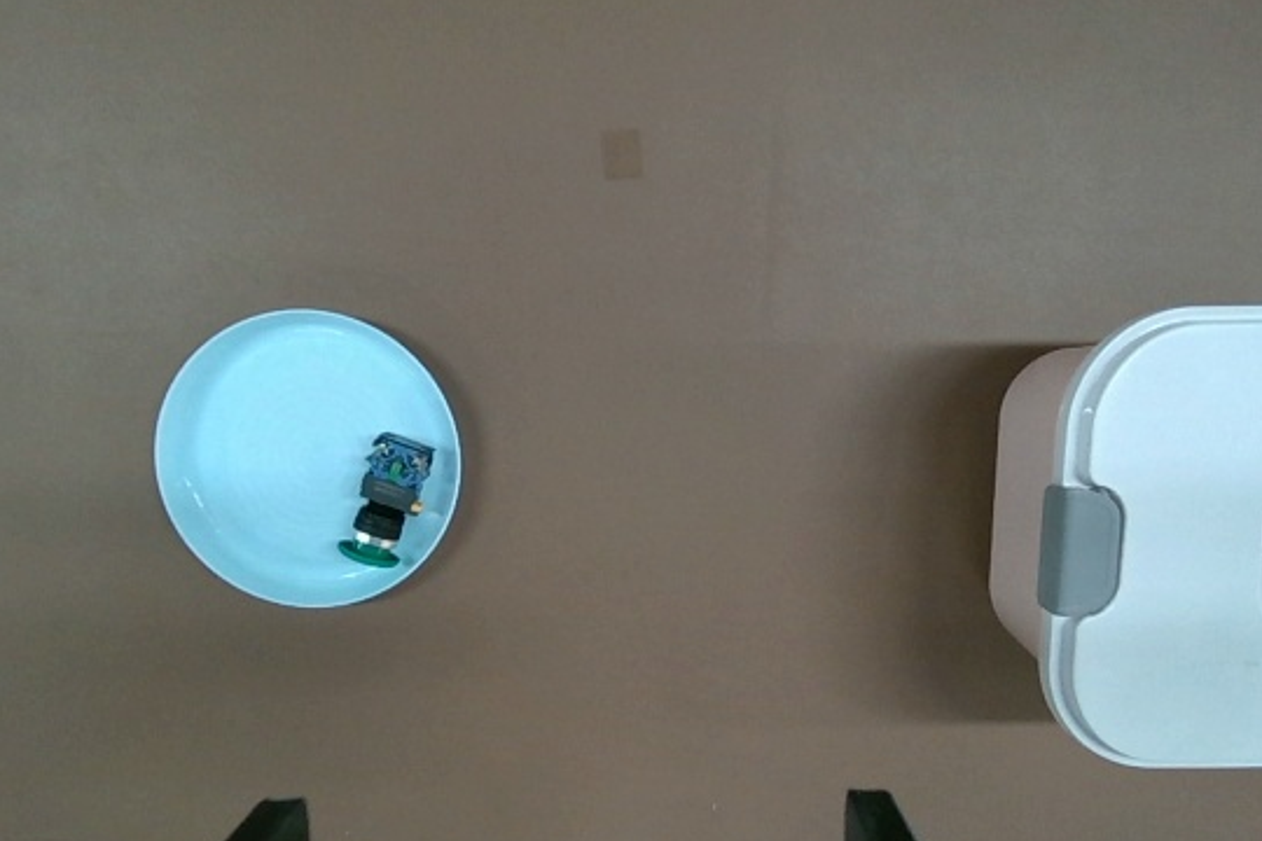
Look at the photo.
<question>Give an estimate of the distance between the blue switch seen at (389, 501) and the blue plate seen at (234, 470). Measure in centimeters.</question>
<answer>10.7</answer>
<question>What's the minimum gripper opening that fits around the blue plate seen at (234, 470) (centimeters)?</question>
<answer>18.7</answer>
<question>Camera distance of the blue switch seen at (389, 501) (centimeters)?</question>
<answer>54.6</answer>
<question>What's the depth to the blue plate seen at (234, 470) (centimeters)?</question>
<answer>56.7</answer>
